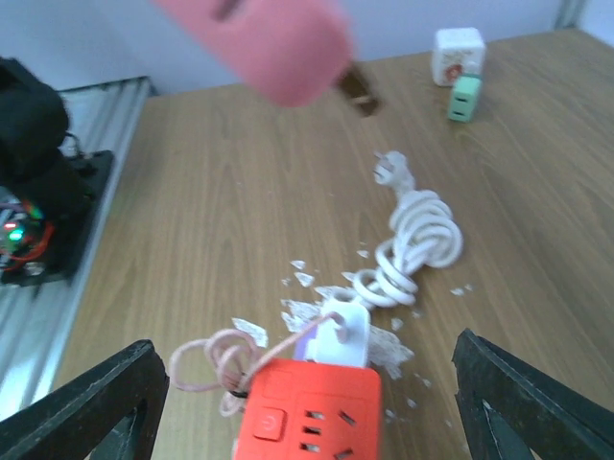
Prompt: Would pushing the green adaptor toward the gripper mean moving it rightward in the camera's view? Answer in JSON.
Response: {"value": "no"}

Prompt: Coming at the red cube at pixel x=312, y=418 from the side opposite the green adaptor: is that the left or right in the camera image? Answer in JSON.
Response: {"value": "left"}

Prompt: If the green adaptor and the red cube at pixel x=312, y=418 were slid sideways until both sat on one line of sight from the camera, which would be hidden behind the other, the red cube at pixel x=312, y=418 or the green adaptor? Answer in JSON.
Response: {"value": "the green adaptor"}

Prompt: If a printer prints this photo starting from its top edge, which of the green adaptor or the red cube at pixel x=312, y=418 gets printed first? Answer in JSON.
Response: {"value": "the green adaptor"}

